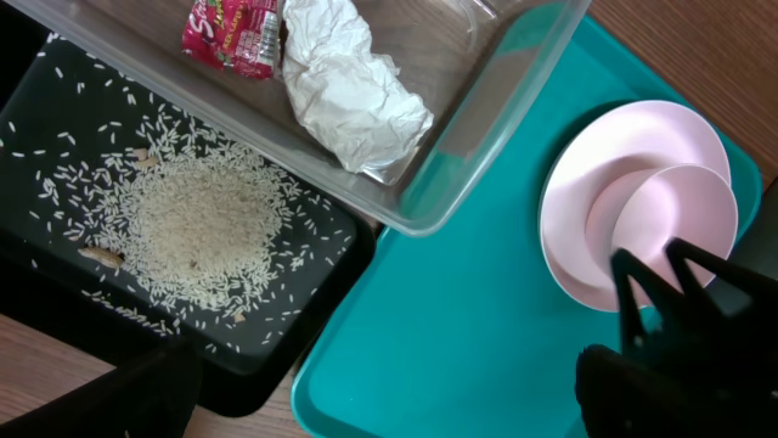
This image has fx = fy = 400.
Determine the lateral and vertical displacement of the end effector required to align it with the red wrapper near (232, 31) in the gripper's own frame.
Move the gripper 10.4 cm left and 7.1 cm up.
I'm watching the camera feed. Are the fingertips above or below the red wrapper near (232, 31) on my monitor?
The fingertips appear below the red wrapper near (232, 31) in the picture.
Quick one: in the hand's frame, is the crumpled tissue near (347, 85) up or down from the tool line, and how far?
It's 3.9 cm up in the gripper's frame.
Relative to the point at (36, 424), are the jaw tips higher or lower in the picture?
In the picture, the jaw tips appear higher than the point at (36, 424).
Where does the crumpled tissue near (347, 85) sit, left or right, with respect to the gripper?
Left, no doubt.
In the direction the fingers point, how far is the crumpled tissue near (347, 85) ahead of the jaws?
Still 18.9 cm.
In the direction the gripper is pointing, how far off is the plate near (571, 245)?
Approximately 23.6 cm.
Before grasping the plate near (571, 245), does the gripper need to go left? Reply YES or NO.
NO
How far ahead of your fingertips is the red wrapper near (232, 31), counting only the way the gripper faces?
About 21.5 cm along the axis.
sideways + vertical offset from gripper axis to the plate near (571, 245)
The in-plane displacement from the gripper axis to the plate near (571, 245) amounts to 16.2 cm right and 10.2 cm down.
